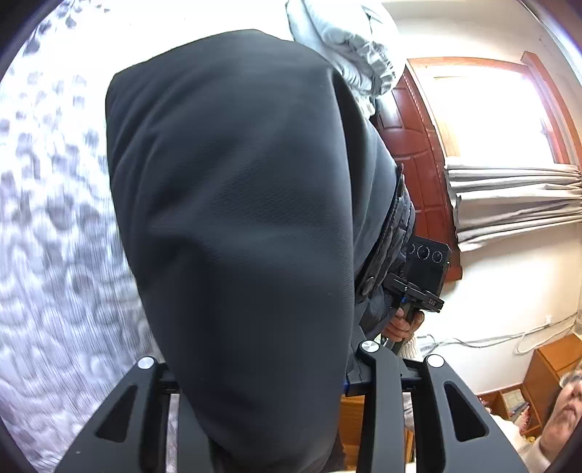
1. what is distance of the pants seen at <232, 218> to the camera
A. 0.05 m
B. 0.10 m
C. 0.18 m
A.
2. what is distance of the wooden door seen at <411, 145> to the camera
A. 1.17 m
B. 0.73 m
C. 0.46 m
A.
3. what is distance of the spot at <337, 344> to the camera
A. 0.15 m
B. 0.04 m
C. 0.10 m
D. 0.06 m
D.
4. what is distance of the spot at <413, 98> to the camera
A. 1.13 m
B. 0.68 m
C. 0.25 m
D. 0.41 m
A.
5. what is distance of the spot at <440, 283> to the camera
A. 0.14 m
B. 0.26 m
B.
